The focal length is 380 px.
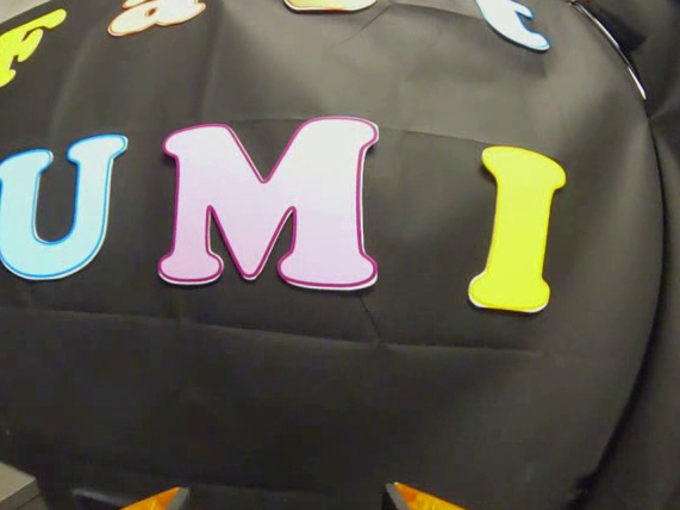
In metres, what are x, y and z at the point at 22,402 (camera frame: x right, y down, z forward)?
(-0.691, 0.329, 0.557)

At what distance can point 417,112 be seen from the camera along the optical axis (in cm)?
67.6

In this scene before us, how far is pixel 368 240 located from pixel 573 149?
544mm

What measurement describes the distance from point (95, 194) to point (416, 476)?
0.883 meters

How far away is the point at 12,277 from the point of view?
0.584 meters

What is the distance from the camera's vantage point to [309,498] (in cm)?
59.4

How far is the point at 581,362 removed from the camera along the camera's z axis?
672 mm

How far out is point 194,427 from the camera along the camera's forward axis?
0.588 metres

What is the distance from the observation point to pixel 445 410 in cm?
63.8

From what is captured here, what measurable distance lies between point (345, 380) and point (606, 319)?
0.599 metres

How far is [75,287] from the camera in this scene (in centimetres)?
59.4

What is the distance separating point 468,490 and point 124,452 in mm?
727

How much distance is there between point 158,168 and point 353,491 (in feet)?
2.607

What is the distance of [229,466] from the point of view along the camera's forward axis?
586 millimetres

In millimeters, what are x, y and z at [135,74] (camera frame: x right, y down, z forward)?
(-413, -483, 658)

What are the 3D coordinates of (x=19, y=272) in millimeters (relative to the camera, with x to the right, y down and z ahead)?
(-649, 1, 586)

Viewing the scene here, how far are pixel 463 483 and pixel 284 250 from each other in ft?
2.107

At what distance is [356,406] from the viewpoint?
62.2 cm
